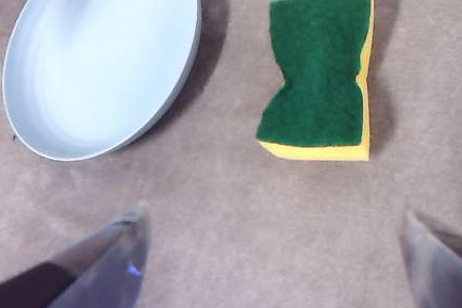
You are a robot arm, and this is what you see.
Moving the plate at (101, 51) over to the sponge requires a horizontal shift in the frame to the right.
The answer for where the sponge is vertically in the image relative to the plate at (101, 51) is down.
the sponge is the destination; in depth from the camera, the plate at (101, 51) goes closer
